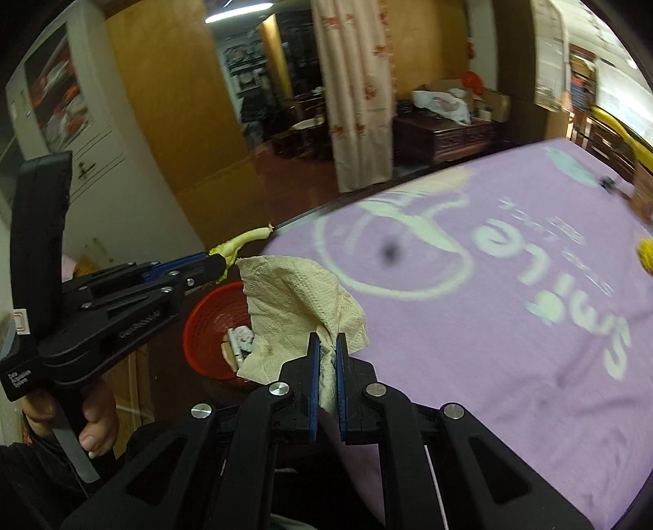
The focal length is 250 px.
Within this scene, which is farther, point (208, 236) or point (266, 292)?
point (208, 236)

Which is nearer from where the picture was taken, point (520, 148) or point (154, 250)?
point (520, 148)

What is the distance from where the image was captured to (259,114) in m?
3.275

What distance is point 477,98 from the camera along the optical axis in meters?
1.370

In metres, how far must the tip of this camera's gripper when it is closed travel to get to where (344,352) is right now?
0.029

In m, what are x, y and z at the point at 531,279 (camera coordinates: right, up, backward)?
(0.198, -0.002, -0.184)

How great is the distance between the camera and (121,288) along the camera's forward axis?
0.142 metres

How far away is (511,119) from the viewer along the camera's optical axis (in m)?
1.403

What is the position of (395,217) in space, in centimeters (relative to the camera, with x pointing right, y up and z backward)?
(7.2, 6.4, -25.4)

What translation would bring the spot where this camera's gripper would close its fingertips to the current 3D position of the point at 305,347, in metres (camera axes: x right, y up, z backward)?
(-0.013, -0.001, -0.001)

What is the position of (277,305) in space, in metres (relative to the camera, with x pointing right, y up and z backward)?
(-0.029, -0.016, -0.141)

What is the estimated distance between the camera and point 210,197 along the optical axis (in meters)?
1.394

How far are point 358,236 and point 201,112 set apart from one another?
1.378 m

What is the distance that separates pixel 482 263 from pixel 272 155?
335.9 centimetres

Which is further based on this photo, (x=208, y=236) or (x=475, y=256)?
(x=208, y=236)

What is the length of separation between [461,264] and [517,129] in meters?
2.319

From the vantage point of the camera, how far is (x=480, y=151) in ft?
5.189

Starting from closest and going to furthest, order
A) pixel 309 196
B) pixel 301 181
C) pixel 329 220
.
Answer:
pixel 329 220
pixel 309 196
pixel 301 181

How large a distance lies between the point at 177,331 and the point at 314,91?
332.1 cm

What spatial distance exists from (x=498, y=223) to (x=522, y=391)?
0.621ft

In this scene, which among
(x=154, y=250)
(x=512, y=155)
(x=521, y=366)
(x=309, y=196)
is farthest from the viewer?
(x=309, y=196)

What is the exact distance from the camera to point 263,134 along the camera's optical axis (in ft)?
11.015

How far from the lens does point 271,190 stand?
2280 millimetres

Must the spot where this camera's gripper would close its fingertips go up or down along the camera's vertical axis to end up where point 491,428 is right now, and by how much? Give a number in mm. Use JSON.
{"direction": "down", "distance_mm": 65}

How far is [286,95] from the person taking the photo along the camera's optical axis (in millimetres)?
2801

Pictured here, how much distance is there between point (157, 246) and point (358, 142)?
4.796 ft

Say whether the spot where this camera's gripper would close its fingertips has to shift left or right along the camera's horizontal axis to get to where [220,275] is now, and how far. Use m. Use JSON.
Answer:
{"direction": "left", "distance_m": 0.081}
